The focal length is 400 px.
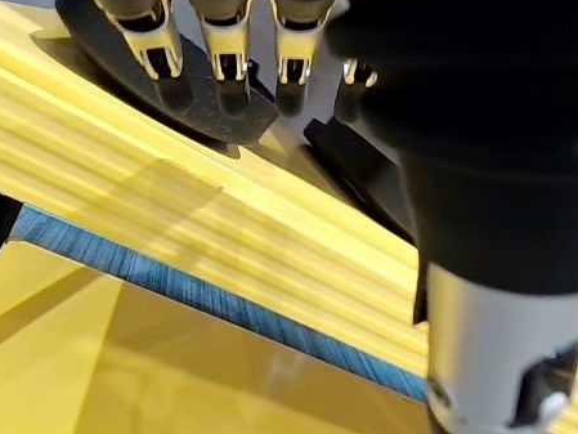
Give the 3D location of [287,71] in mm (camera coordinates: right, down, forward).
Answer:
(-1, -57, 159)

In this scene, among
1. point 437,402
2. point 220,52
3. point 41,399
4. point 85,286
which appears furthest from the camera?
point 85,286

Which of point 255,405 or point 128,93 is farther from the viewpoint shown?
point 255,405

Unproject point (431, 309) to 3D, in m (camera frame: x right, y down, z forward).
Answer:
(0.026, 0.017, 0.077)

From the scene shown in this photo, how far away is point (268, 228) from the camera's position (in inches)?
7.16

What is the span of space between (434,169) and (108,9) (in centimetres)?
9.2

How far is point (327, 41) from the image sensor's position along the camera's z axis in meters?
0.068

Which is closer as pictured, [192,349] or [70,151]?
[70,151]

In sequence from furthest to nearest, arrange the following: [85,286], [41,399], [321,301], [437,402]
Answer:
[85,286] > [41,399] > [321,301] > [437,402]

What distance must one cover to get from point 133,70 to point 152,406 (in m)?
0.368

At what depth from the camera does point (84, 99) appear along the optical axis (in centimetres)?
16.4

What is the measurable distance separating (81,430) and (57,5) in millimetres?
354

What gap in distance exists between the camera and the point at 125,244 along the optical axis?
16.8 cm

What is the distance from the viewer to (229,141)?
0.250 m

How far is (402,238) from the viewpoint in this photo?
33.8 centimetres

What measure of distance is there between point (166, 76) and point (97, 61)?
0.089 meters

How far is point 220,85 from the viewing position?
0.164 m

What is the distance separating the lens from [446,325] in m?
0.073

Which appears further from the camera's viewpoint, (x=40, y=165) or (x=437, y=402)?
(x=40, y=165)

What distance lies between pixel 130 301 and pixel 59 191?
0.441 m

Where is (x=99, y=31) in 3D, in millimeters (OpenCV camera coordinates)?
(-98, -96, 200)

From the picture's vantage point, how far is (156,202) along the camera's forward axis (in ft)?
0.546

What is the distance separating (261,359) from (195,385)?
161mm
